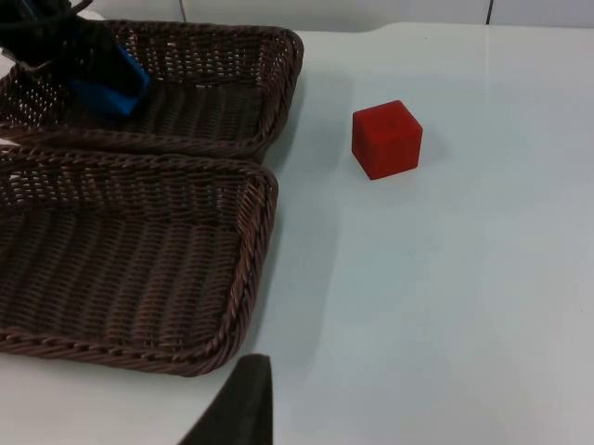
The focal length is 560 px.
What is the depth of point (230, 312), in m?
0.388
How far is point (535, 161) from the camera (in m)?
0.542
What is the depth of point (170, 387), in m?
0.415
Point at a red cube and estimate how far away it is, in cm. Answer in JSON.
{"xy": [386, 140], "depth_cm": 50.9}
